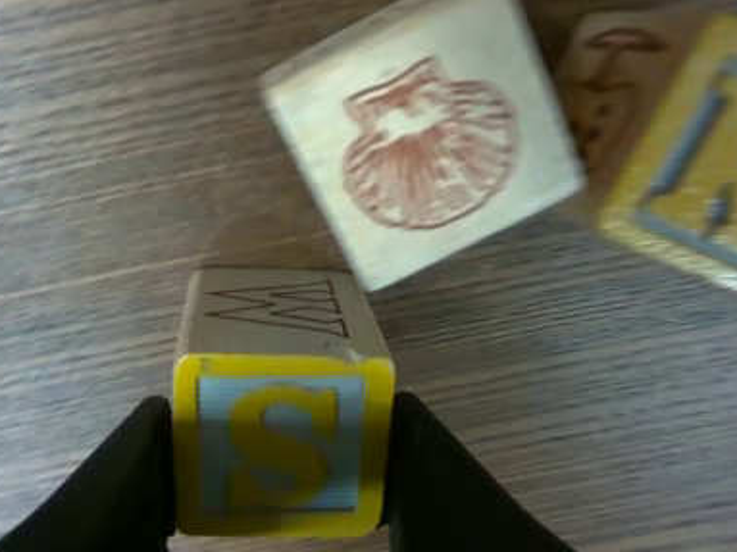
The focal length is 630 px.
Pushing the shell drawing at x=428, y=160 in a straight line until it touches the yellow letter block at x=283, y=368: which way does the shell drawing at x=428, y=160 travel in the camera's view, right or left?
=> Left.
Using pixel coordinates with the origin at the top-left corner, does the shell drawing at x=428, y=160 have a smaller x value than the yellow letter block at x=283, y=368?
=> No.
